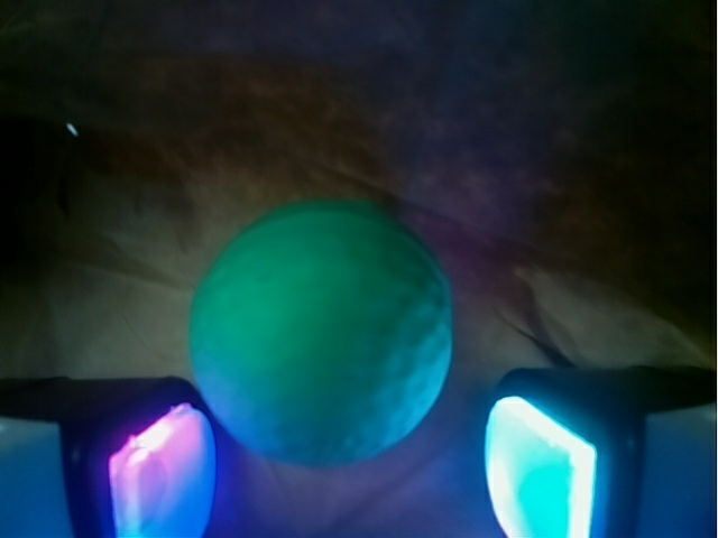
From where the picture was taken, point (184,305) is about 7 centimetres away.
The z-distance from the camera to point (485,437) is 7 centimetres.
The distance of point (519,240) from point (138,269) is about 8 centimetres.
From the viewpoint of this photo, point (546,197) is 6 centimetres away.
